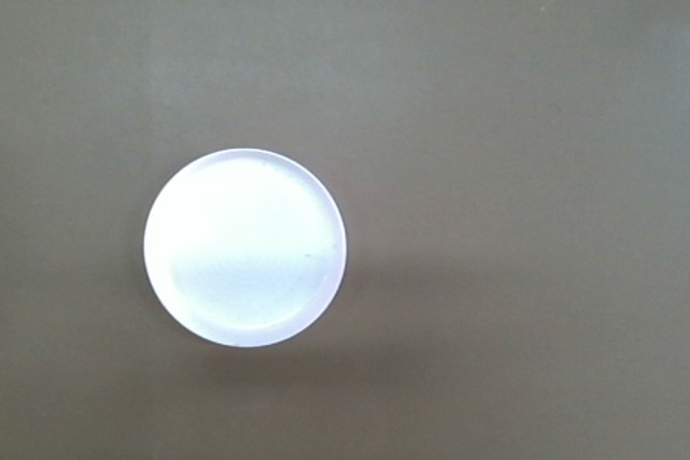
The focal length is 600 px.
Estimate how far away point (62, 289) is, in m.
0.57
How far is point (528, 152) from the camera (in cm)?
55.0
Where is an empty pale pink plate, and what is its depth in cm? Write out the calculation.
Pixel: (244, 246)
Edges: (174, 177), (317, 320)
Apparent size = √((317 − 174)² + (320 − 177)²) = 202 px
Physical size ≈ 18.6 cm
Distance from the camera = focal length × physical size ÷ apparent size = 600 × 18.6 ÷ 202 = 55.2 cm
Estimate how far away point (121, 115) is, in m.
0.54
